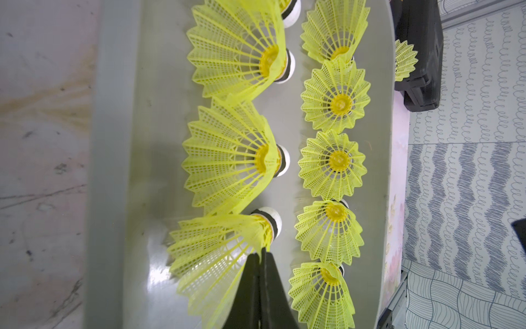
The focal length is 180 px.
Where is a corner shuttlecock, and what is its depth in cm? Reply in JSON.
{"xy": [335, 26], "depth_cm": 18.6}
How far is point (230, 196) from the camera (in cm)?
12.5
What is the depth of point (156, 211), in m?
0.11
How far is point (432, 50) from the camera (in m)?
0.38
